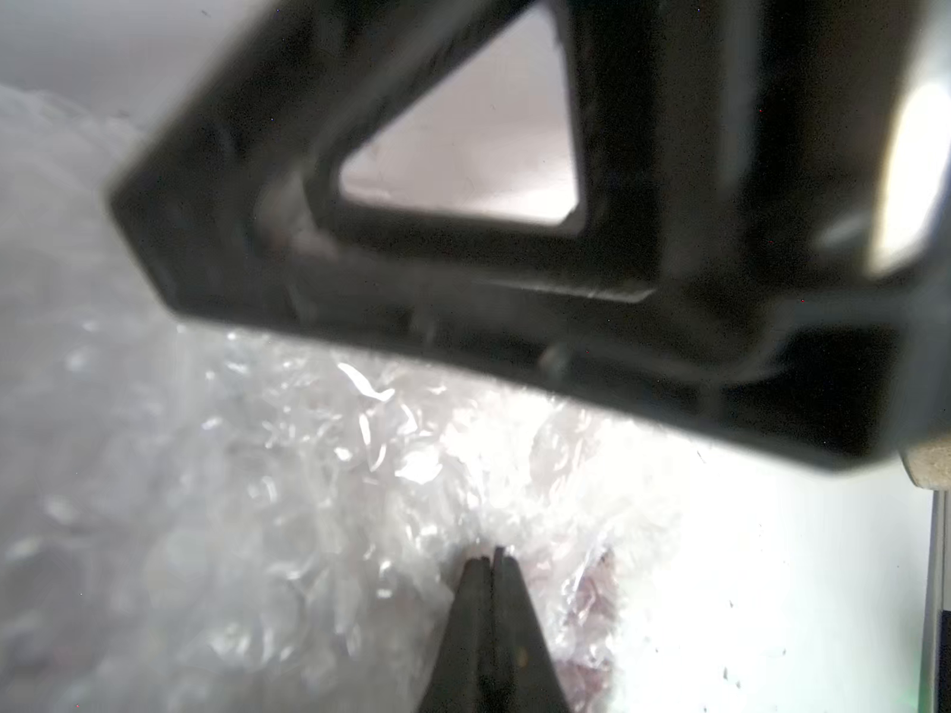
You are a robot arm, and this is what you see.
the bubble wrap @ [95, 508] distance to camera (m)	0.073
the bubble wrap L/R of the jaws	left
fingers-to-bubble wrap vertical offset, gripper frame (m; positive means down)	-0.031
